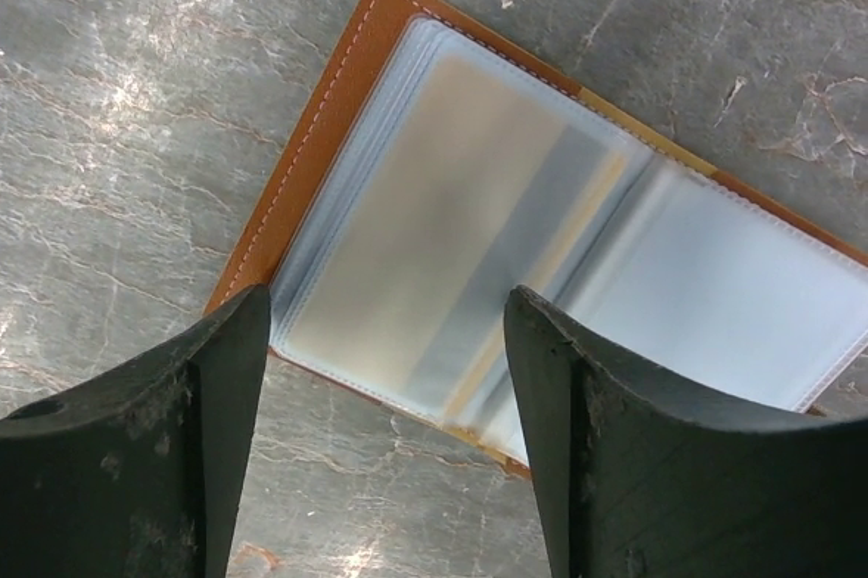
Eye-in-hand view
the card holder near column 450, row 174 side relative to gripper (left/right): Right.
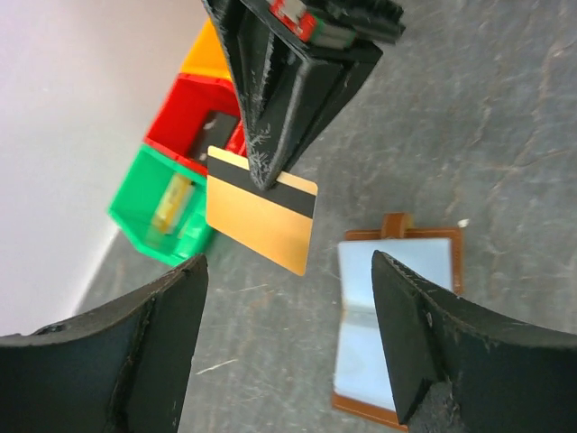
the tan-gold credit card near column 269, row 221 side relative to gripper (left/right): Left.
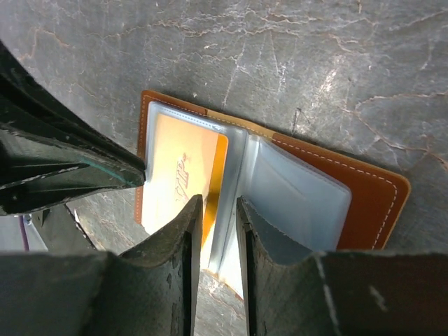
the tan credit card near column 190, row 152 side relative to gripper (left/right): Left.
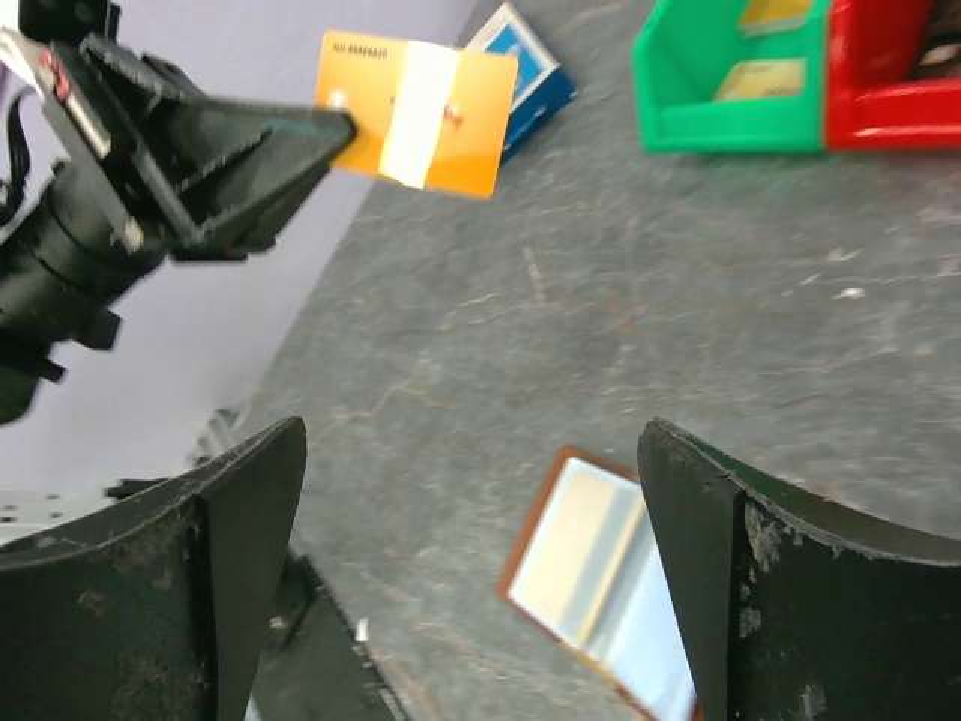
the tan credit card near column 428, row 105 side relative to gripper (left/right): Left.
